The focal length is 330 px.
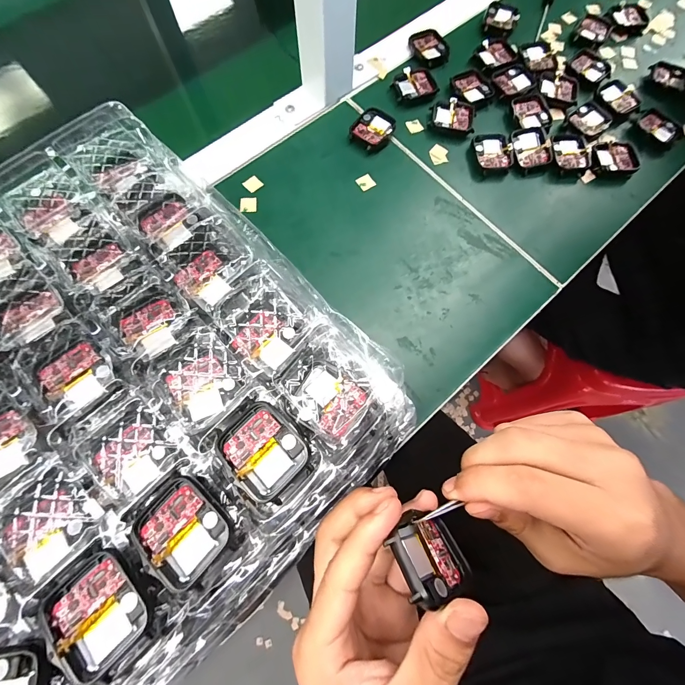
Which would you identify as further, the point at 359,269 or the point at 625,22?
the point at 625,22

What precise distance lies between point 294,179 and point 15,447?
0.973ft

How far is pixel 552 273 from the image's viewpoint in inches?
11.93

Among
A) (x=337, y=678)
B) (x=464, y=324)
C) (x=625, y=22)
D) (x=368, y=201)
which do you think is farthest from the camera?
(x=625, y=22)

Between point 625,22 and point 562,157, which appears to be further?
point 625,22

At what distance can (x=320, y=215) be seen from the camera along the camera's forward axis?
315 millimetres

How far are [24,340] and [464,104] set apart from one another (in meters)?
0.431

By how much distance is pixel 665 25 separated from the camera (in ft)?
1.271

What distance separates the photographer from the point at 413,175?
33.1 cm

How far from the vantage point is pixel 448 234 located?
315 millimetres

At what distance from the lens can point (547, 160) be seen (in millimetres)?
329

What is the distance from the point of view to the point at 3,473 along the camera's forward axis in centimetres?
17.4

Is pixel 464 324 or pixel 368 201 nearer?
pixel 464 324

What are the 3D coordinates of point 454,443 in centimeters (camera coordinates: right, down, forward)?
(18.2, 16.5, 53.0)

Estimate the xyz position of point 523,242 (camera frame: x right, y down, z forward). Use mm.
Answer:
(173, -95, 312)

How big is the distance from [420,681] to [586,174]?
16.81 inches

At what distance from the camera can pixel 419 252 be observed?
1.011 feet

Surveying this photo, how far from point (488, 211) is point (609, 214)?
0.398ft

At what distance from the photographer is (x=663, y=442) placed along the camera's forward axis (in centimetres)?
103.1

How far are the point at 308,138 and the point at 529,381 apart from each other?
70.8cm

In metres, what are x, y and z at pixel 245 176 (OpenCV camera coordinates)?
(-0.097, -0.166, 0.325)

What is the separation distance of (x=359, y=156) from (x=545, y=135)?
7.53 inches

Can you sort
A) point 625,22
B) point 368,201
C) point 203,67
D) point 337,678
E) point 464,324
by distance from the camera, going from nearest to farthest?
point 337,678 → point 464,324 → point 368,201 → point 625,22 → point 203,67
